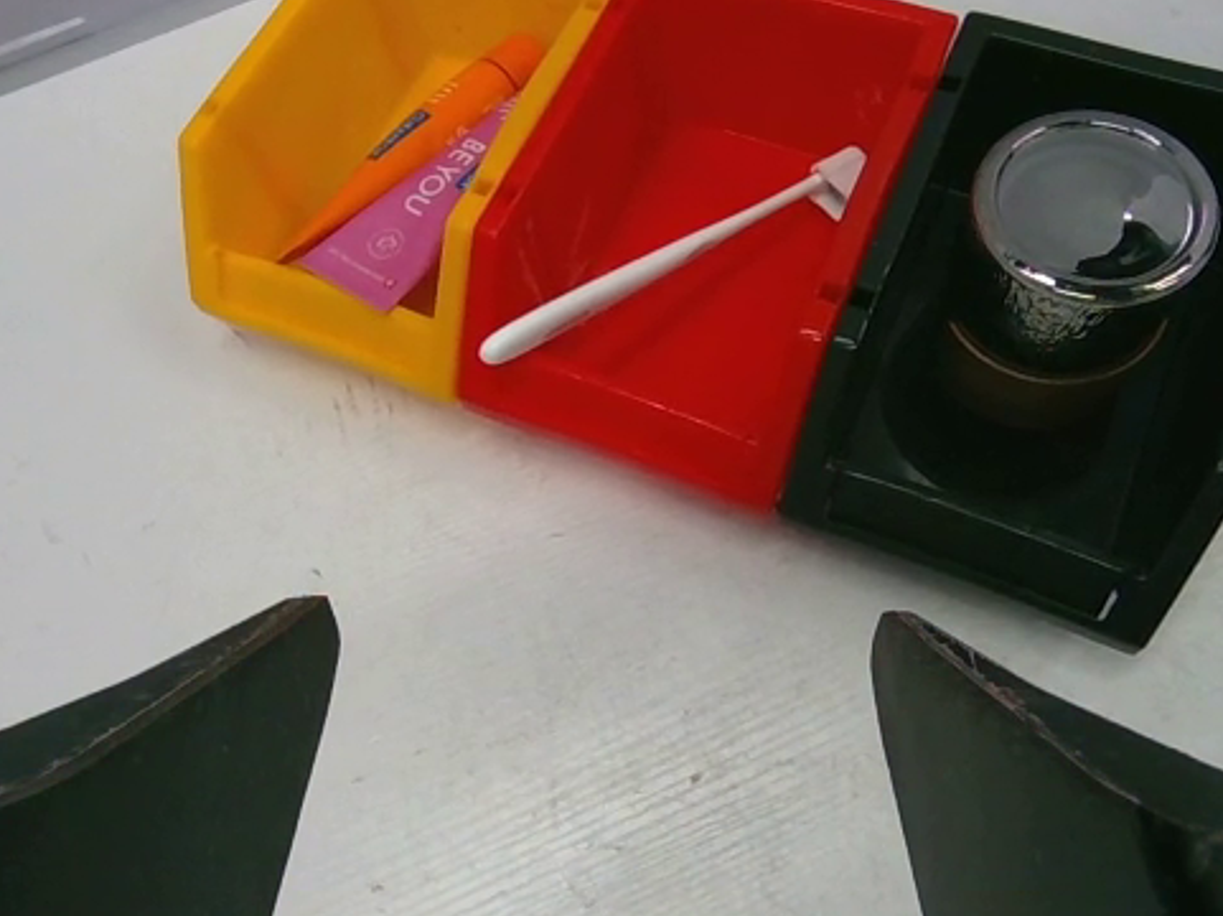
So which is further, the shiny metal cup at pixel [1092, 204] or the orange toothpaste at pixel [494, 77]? The orange toothpaste sits farther back.
